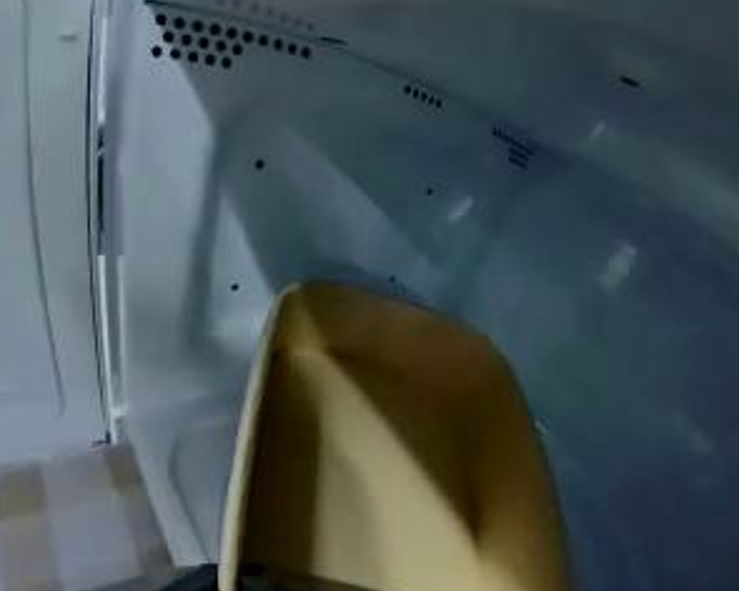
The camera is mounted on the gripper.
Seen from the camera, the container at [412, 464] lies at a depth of 169 millimetres.
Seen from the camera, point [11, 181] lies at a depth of 94 millimetres.
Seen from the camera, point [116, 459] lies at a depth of 172 millimetres.
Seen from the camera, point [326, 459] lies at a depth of 149 millimetres.
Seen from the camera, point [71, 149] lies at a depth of 104 millimetres.
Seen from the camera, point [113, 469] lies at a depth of 167 millimetres.
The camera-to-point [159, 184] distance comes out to 131 millimetres.
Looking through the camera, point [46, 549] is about 116 millimetres away.
